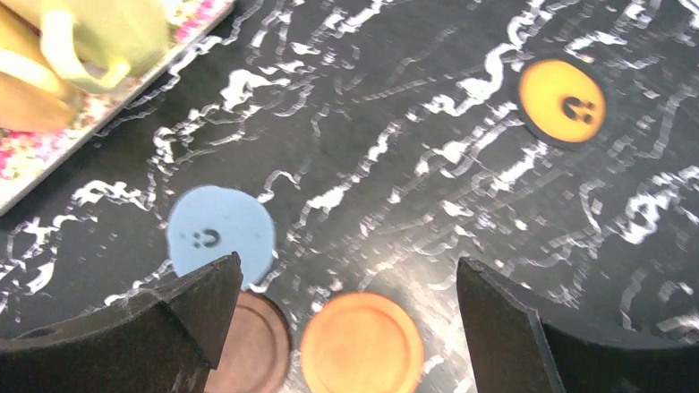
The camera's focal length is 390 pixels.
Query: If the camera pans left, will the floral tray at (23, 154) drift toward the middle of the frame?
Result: Yes.
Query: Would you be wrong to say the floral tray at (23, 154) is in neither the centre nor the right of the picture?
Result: No.
